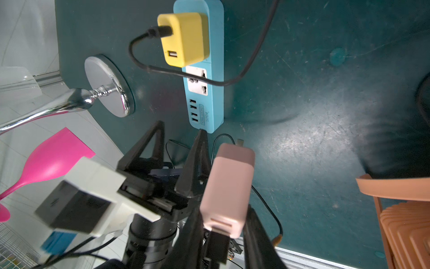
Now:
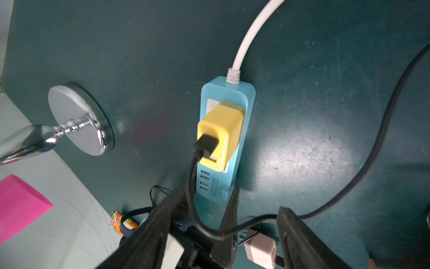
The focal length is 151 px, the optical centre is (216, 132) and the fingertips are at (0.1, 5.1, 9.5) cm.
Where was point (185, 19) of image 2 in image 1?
out of view
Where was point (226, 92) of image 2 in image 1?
[190, 3]
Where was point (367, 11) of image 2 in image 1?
out of view
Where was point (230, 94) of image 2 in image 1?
[194, 4]
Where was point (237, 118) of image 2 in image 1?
[194, 16]
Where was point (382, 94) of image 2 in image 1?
out of view
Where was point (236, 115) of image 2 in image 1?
[193, 14]
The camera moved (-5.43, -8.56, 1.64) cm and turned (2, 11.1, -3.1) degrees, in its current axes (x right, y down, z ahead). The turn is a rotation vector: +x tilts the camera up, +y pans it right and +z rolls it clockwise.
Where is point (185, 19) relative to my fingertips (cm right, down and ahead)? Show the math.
In image 1: out of view, so can't triangulate
Estimated depth: about 15.8 cm
Right of the camera: about -3.3 cm
Down from the camera: about -11.0 cm
Offset = (right, down, depth) - fingertips = (-3.3, -11.0, 15.8) - (0.1, 5.1, 9.5) = (-3.4, -16.1, 6.3) cm
Would the fingertips close on that exact spot? no
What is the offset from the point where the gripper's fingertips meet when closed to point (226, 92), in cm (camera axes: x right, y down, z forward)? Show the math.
In image 1: (190, 3)
Lens distortion: small, but non-square pixels can throw off triangulation
Estimated depth: about 13.8 cm
Right of the camera: about 0.9 cm
Down from the camera: about -3.5 cm
Offset = (right, down, depth) - fingertips = (0.9, -3.5, 13.8) - (0.1, 5.1, 9.5) = (0.8, -8.6, 4.3) cm
Would the fingertips close on that exact spot? no
